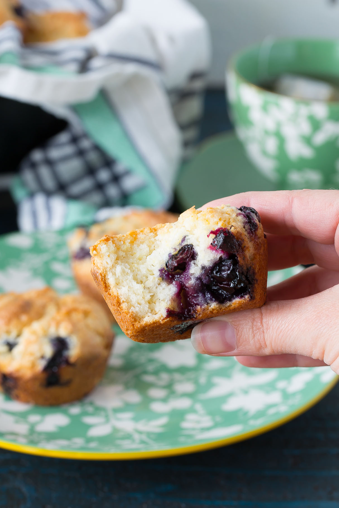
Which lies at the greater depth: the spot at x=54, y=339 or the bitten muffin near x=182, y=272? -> I think the spot at x=54, y=339.
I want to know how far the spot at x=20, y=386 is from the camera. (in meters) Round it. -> Roughly 0.38 m from the viewpoint.
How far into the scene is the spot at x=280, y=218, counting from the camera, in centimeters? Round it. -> That's 32 cm.
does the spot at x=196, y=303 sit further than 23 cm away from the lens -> yes
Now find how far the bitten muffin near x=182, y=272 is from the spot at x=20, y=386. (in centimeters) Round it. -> I get 12 cm.
